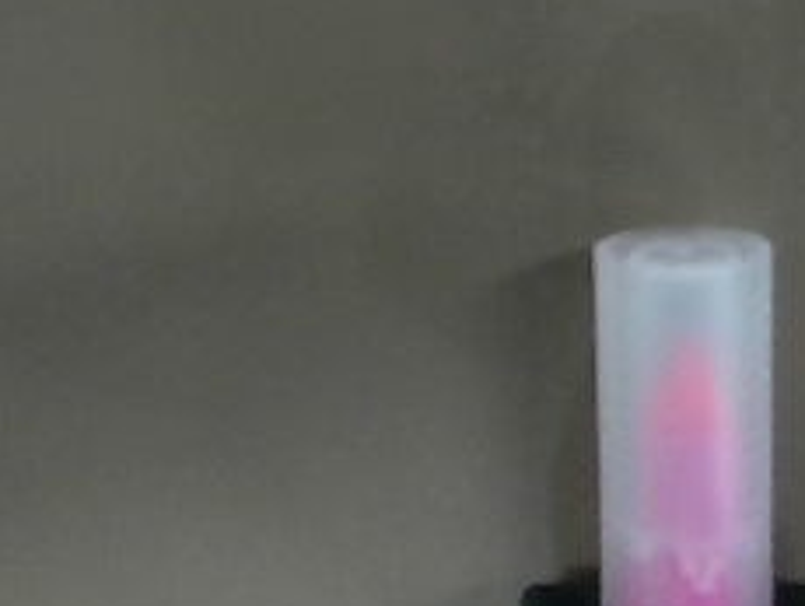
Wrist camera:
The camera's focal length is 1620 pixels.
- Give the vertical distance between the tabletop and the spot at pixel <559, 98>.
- 0 mm
